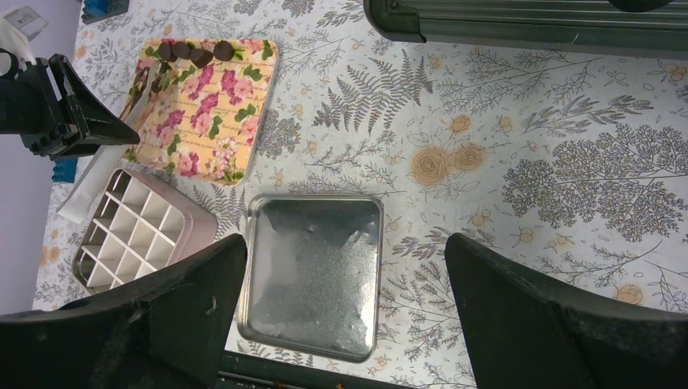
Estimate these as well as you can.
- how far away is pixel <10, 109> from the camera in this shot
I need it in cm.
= 35.9
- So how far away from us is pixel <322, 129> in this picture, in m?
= 0.450
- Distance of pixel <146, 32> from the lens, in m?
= 0.629
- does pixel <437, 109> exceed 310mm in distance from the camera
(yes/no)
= yes
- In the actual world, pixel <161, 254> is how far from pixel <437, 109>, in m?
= 0.402
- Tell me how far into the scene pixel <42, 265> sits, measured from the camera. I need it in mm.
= 652
